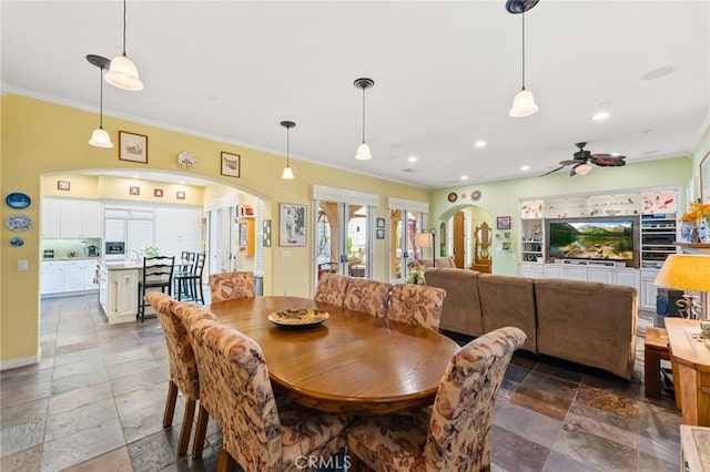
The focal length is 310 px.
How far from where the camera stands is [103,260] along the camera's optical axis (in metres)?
6.61

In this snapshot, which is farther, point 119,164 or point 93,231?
point 93,231

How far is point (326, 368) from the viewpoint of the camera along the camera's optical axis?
1.51 m

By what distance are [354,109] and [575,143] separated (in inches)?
143

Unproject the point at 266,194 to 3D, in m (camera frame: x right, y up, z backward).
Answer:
(-1.48, 0.70, -5.19)

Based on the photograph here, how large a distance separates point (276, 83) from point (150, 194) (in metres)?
6.60

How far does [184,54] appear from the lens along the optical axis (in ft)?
8.32

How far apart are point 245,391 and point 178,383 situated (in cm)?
127

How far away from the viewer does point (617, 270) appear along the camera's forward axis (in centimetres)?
616

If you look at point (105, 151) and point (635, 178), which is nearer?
point (105, 151)

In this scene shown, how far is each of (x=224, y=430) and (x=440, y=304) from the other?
5.13ft

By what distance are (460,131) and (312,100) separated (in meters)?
2.15

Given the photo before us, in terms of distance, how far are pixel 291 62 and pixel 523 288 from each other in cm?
317

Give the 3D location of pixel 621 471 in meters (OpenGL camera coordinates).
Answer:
(1.57, -1.38, -1.82)

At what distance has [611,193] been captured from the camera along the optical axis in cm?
618

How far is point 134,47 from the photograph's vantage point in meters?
2.42

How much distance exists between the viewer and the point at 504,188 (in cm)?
751

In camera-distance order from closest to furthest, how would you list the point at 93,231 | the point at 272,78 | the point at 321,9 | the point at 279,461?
1. the point at 279,461
2. the point at 321,9
3. the point at 272,78
4. the point at 93,231

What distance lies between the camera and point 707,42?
7.66 ft

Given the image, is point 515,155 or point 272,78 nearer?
point 272,78

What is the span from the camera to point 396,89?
310 cm

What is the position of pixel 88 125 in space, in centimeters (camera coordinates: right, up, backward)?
(-307, 127, -357)

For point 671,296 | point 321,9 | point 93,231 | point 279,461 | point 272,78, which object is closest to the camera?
point 279,461
